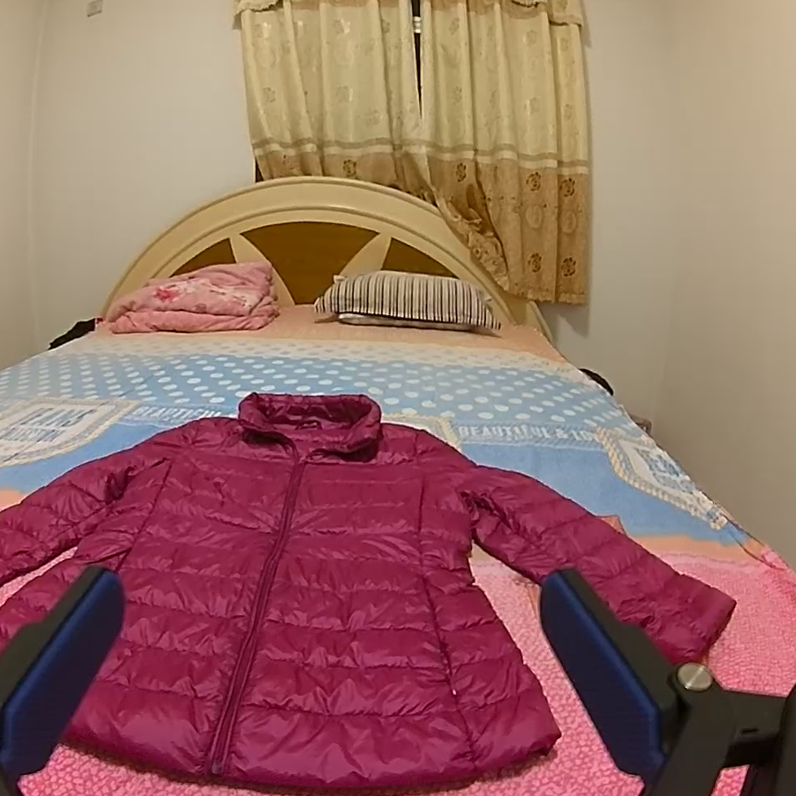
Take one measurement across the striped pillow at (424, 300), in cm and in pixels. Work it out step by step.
Actual size ≈ 57.3 cm
Opposite edges: (323, 293), (491, 306)
Size in the image = √((491 - 323)² + (306 - 293)²) = 169 px
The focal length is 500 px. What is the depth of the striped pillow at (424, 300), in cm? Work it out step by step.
Depth = focal length · actual size / size in the image = 500 · 57.3 / 169 = 169.5 cm
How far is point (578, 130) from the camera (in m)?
1.555
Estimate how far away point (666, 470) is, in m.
0.714
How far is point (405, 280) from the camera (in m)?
1.689
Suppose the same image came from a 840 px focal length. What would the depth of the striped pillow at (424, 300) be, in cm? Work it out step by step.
Depth = focal length · actual size / size in the image = 840 · 57.3 / 169 = 284.8 cm
